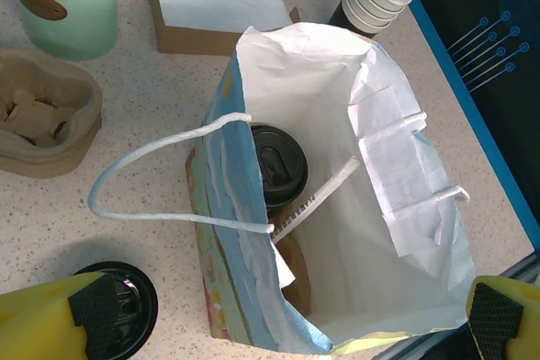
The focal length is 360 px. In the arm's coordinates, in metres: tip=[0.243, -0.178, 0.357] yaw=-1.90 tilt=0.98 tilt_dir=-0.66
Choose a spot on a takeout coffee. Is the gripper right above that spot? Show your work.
Takeout coffee: pixel (277, 166)
Going straight down, the gripper lands at: (155, 314)
Offset right in the picture ≈ 0.087 m
Offset up in the picture ≈ 0.135 m
Picture right, in the arm's axes = (cos(yaw), sin(yaw)) = (cos(-1.90), sin(-1.90)) = (-0.323, -0.946)
Picture up, in the arm's axes = (-sin(yaw), cos(yaw)) = (0.946, -0.323)
Move = offset right × picture right + offset up × picture up = 0.087 × (-0.323, -0.946) + 0.135 × (0.946, -0.323) = (0.100, -0.126) m
New position = tip + move = (0.243, -0.178) + (0.100, -0.126) = (0.343, -0.304) m
Length of the move = √(0.100² + (-0.126)²) = 0.161 m
Lined up (within 0.02 m)? 0.161 ≥ 0.02, so no
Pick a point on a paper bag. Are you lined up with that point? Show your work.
Paper bag: pixel (395, 181)
Going straight down, the gripper lands at: (155, 314)
Offset right in the picture ≈ 0.145 m
Offset up in the picture ≈ 0.095 m
Picture right, in the arm's axes = (cos(yaw), sin(yaw)) = (cos(-1.90), sin(-1.90)) = (-0.323, -0.946)
Picture up, in the arm's axes = (-sin(yaw), cos(yaw)) = (0.946, -0.323)
Move = offset right × picture right + offset up × picture up = 0.145 × (-0.323, -0.946) + 0.095 × (0.946, -0.323) = (0.043, -0.168) m
New position = tip + move = (0.243, -0.178) + (0.043, -0.168) = (0.286, -0.346) m
Length of the move = √(0.043² + (-0.168)²) = 0.173 m
Lined up (within 0.02 m)? 0.173 ≥ 0.02, so no
